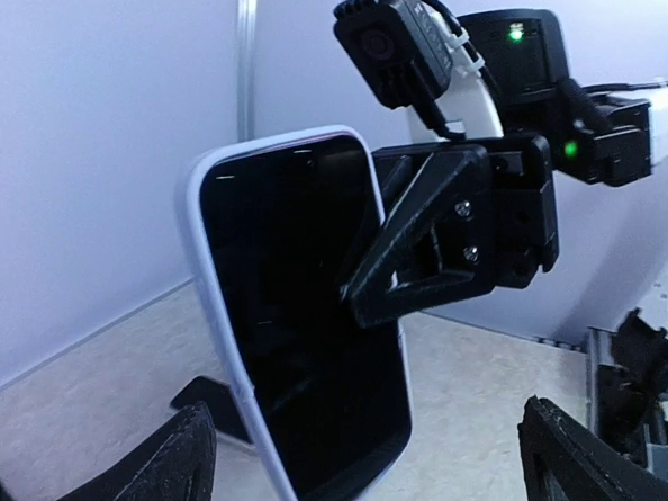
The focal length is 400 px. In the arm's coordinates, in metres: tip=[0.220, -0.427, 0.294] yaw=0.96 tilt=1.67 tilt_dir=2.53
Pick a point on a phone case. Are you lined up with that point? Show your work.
Phone case: pixel (198, 253)
Spot straight below the gripper: below the picture
Offset right in the picture: about -0.044 m
Offset up in the picture: about 0.016 m
Picture right, in the arm's axes = (cos(yaw), sin(yaw)) = (cos(0.96), sin(0.96)) = (0.574, 0.819)
Picture up, in the arm's axes = (-sin(yaw), cos(yaw)) = (-0.819, 0.574)
Move = offset right * picture right + offset up * picture up = -0.044 * (0.574, 0.819) + 0.016 * (-0.819, 0.574) = (-0.038, -0.027) m
New position = tip + move = (0.220, -0.427) + (-0.038, -0.027) = (0.182, -0.454) m
Distance to move = sqrt((-0.038)^2 + (-0.027)^2) = 0.047 m
Lined up (within 0.02 m)? 0.047 >= 0.02, so no
